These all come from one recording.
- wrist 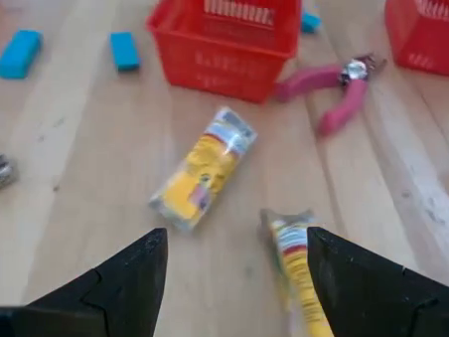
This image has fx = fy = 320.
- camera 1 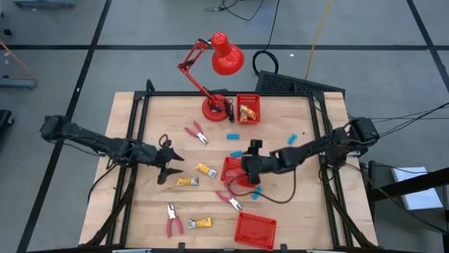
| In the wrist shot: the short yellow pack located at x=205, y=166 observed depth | 8.2 in |
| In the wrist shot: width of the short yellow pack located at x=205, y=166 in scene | 1.2 in |
